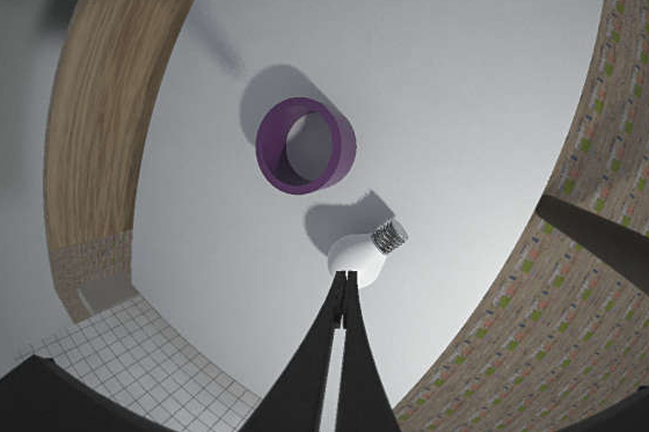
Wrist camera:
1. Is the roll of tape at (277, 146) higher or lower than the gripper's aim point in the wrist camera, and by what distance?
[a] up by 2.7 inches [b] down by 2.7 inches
a
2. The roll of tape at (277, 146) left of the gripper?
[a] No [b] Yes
b
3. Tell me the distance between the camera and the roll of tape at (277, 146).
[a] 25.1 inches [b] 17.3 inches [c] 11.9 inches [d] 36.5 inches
c
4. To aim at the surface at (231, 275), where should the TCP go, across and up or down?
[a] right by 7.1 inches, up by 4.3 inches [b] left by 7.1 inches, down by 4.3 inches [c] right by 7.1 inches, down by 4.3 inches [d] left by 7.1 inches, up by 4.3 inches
b
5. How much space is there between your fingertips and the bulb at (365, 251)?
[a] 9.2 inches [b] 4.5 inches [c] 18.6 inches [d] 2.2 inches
b
